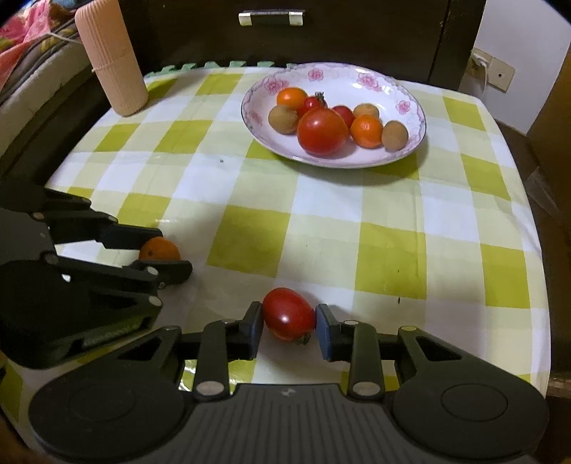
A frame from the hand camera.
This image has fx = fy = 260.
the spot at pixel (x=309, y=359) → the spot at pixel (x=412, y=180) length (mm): 178
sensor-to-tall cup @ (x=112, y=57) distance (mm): 207
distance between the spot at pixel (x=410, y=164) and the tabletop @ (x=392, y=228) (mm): 79
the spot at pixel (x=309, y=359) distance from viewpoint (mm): 161
